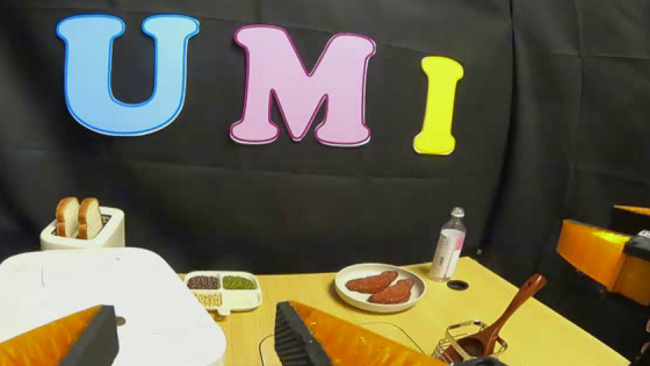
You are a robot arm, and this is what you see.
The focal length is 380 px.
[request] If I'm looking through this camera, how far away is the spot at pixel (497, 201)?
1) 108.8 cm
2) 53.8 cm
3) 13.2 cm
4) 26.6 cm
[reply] 1)
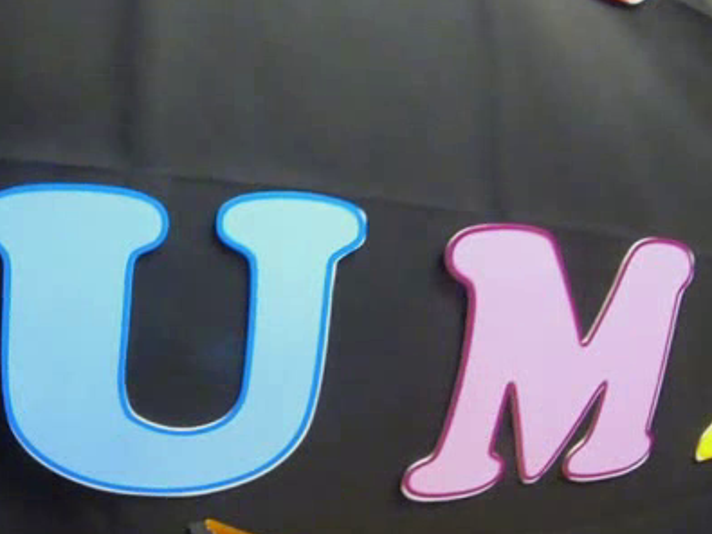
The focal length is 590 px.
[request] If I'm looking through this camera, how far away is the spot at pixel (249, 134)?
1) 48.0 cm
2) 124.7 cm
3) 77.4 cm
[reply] 1)
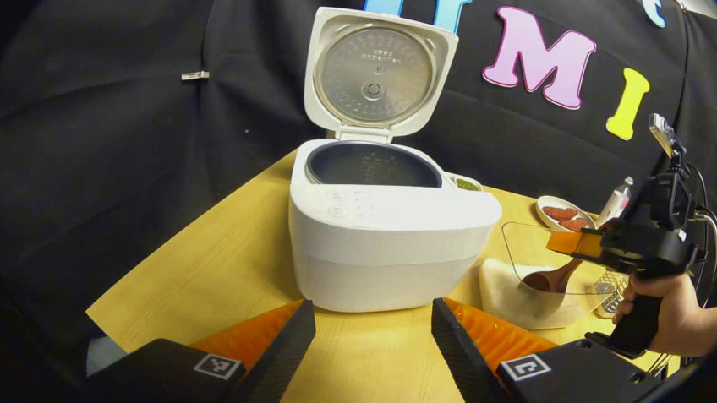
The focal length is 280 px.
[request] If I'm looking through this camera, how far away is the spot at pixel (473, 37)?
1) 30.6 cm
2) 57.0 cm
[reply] 2)
